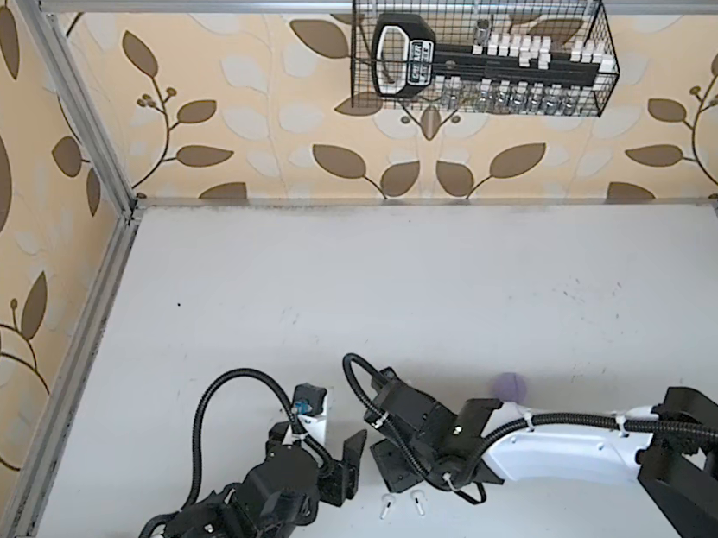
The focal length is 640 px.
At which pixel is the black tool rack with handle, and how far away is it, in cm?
(408, 58), 84.7 cm
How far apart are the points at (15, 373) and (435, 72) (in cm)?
74.5
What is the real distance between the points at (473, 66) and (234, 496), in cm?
60.1
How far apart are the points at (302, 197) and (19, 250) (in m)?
0.505
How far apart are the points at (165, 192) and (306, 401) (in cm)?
71.4
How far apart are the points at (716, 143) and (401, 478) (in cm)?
83.8
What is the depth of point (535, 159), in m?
1.187
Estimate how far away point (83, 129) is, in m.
1.116
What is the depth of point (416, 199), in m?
1.258
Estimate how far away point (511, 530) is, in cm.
84.6
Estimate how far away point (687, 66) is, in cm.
103.6
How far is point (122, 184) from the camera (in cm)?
121.8
